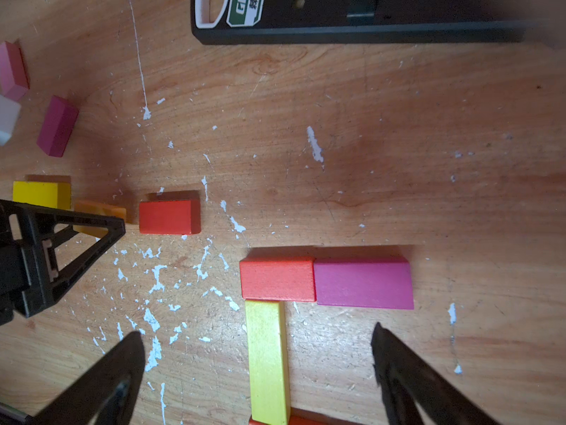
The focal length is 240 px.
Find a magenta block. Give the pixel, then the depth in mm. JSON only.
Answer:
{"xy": [363, 281], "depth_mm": 168}

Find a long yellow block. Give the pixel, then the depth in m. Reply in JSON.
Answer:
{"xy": [267, 363], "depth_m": 0.188}

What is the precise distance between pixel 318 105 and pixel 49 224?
22.1cm

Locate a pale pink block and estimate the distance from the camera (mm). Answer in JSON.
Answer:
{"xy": [10, 70], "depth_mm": 268}

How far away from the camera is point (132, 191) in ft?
0.781

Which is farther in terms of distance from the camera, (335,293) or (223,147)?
(223,147)

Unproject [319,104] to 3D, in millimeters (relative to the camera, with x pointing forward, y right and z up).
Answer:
(187, 27, 78)

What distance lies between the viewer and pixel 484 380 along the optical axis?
0.165 metres

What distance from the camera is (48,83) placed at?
272 millimetres

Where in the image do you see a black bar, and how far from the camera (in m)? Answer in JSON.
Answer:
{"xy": [356, 31], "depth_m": 0.166}

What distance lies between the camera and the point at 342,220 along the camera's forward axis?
7.27 inches

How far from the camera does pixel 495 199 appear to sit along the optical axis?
161 millimetres

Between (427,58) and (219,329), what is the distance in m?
0.253

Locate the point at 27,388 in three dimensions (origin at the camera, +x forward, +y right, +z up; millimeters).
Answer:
(292, -348, -223)

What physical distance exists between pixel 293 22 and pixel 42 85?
1.104ft

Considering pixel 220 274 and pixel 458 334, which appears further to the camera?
pixel 220 274

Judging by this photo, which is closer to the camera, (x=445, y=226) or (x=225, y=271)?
(x=445, y=226)

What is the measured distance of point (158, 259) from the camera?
0.756 feet

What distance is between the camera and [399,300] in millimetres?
163

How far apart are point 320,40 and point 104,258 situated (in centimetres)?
29.4

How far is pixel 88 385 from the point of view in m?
0.063

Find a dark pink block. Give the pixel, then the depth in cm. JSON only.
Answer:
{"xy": [57, 125], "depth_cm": 24.6}

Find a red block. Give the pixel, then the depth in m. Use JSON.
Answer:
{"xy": [276, 279], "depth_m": 0.183}
